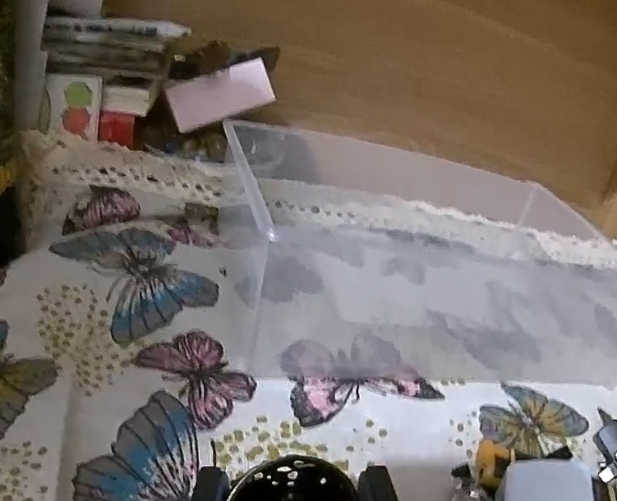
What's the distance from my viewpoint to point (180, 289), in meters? 0.258 meters
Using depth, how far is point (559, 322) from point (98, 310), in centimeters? 23.6 centimeters
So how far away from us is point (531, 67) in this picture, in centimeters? 46.0 centimeters
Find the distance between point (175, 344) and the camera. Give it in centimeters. 22.2 centimeters
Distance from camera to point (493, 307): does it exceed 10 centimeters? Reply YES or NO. YES
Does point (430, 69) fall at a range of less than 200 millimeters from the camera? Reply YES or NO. NO
